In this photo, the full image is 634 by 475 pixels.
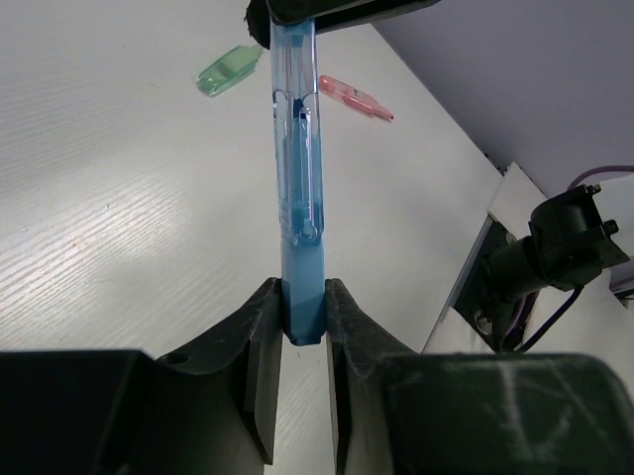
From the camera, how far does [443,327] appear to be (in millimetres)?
401

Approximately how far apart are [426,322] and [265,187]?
8.21 inches

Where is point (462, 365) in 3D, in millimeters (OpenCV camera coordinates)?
(12, 11, 33)

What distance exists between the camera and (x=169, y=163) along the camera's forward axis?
1.027 ft

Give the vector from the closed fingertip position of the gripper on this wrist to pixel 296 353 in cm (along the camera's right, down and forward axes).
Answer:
(-1.2, 6.8, 14.5)

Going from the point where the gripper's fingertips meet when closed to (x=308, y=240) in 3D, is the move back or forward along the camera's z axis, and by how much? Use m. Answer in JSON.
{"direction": "back", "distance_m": 0.024}

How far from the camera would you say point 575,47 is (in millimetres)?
561

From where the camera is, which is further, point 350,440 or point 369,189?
point 369,189

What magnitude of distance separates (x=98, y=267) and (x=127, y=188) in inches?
2.59

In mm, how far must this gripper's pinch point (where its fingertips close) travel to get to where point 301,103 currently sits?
66

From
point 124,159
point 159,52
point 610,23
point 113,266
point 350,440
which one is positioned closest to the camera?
point 350,440

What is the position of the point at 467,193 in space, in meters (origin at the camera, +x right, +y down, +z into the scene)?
(0.211, -0.071, 0.553)

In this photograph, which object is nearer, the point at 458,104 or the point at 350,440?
the point at 350,440

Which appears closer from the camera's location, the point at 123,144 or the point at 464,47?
the point at 123,144

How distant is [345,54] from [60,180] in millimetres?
413

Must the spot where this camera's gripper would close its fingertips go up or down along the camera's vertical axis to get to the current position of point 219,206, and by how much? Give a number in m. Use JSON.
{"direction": "up", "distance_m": 0.047}

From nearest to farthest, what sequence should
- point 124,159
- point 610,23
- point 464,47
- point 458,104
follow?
1. point 124,159
2. point 610,23
3. point 464,47
4. point 458,104

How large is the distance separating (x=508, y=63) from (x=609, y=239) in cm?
38.8

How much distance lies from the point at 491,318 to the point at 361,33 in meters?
0.455

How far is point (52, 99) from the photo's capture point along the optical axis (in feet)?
0.928

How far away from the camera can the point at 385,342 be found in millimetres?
81

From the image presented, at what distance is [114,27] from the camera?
342 millimetres

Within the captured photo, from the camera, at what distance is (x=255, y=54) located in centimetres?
41.7

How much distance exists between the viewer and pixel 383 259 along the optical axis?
400 millimetres

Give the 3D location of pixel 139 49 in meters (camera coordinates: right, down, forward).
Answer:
(-0.163, -0.174, 0.346)

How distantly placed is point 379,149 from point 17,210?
37.1cm

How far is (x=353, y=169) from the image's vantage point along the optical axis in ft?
1.430
